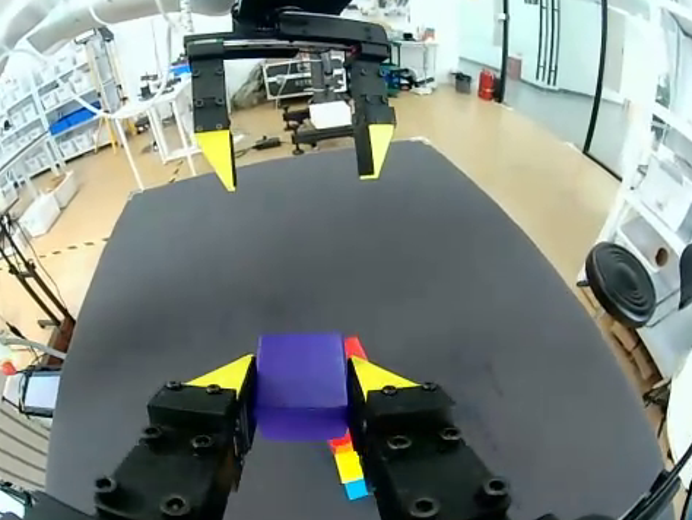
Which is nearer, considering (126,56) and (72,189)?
(72,189)

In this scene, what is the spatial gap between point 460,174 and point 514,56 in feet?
13.477

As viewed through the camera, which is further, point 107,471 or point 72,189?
point 72,189

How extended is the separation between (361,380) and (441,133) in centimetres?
298.5

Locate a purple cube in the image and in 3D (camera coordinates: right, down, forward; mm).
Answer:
(301, 376), at (-13, 36, 90)

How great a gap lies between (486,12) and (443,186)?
454.6 centimetres

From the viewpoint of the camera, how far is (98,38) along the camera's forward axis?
216.2 cm

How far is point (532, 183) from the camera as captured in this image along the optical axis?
6.669 ft

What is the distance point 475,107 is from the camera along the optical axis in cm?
333.3

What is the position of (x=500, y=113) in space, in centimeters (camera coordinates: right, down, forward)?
(200.9, -181.7, 325.5)

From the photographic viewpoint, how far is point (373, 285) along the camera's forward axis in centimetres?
36.6

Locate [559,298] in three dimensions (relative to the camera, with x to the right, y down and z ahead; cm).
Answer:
(28.1, 5.2, 33.1)

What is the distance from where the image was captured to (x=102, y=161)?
2778 mm

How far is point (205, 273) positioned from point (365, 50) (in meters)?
0.331

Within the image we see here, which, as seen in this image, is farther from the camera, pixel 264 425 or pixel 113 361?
pixel 113 361

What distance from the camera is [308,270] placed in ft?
1.259

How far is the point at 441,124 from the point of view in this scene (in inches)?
111.72

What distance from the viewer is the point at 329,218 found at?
460mm
